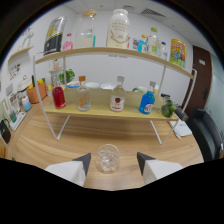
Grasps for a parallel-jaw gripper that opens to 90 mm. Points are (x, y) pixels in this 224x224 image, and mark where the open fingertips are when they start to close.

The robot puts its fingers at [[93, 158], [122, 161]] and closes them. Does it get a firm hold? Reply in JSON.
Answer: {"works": true}

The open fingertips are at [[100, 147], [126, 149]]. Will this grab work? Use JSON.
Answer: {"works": false, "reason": "slips"}

